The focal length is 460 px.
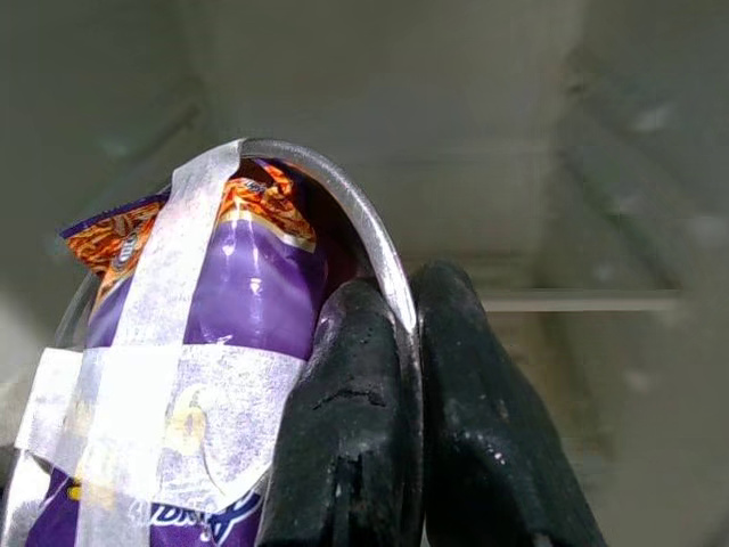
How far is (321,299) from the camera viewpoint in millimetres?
120

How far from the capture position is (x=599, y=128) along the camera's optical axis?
13.63 inches

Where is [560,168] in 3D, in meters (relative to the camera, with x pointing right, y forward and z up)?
(0.182, 0.418, 0.095)

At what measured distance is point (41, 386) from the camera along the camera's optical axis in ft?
0.515

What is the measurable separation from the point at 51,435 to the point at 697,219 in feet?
0.996

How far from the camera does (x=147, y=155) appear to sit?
1.205ft

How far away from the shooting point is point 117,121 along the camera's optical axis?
0.335 meters

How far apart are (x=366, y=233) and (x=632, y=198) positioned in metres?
0.280

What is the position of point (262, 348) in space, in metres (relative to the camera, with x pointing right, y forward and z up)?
(-0.023, 0.106, -0.018)

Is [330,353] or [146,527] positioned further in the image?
[146,527]

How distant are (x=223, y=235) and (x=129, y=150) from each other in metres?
0.283

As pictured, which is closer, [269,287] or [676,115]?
[269,287]

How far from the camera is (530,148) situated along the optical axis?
17.62 inches

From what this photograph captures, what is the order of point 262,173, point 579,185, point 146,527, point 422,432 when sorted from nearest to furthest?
1. point 422,432
2. point 146,527
3. point 262,173
4. point 579,185

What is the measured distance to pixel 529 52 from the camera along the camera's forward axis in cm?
40.0

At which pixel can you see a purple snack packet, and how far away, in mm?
(245, 309), 109 mm

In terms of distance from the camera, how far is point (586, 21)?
0.363m

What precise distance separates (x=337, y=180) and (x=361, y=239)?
0.019 metres
